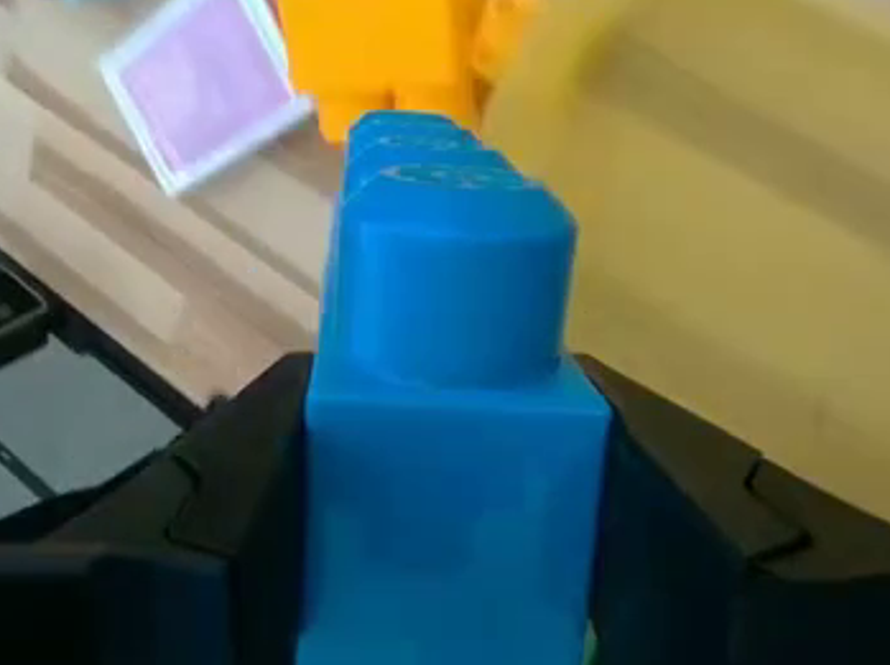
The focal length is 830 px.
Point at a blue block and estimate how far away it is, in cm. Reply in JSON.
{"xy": [452, 408], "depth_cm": 8.3}
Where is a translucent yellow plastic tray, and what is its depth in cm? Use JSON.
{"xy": [878, 266], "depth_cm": 24.5}
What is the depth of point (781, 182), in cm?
25.1
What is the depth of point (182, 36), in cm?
32.5
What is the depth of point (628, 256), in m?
0.28
